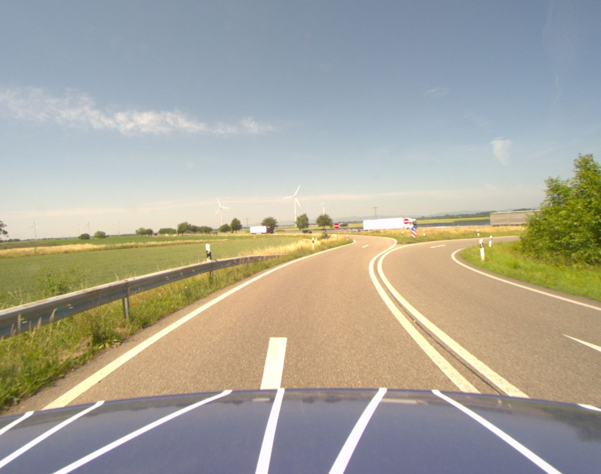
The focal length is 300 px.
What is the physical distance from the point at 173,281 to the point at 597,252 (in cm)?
1525

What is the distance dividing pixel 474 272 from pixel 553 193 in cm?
483

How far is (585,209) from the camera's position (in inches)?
515

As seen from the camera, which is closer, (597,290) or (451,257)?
(597,290)

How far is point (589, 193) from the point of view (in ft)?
40.2

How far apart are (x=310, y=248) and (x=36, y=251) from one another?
57.7 meters

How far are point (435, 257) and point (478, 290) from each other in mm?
11115

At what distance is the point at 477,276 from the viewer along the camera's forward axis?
11672 mm

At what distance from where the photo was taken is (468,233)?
159ft

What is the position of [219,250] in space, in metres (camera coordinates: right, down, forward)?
(-13.98, 2.27, 50.31)

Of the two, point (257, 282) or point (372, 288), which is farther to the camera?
point (257, 282)

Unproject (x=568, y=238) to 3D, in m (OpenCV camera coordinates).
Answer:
(10.39, 0.06, 12.53)

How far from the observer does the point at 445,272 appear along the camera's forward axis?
12.7 meters

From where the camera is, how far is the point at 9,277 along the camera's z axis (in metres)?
27.3

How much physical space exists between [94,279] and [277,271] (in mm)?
20200

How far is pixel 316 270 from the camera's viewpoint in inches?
525

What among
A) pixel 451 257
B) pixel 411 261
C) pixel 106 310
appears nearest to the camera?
pixel 106 310

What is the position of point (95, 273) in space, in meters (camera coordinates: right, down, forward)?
(-20.59, 3.60, 28.75)

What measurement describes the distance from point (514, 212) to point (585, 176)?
220 feet

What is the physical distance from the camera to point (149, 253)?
46.8 m

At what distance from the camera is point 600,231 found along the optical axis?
1249 cm

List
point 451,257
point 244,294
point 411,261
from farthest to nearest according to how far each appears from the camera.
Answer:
point 451,257 > point 411,261 > point 244,294

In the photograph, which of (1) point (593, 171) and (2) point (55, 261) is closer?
(1) point (593, 171)
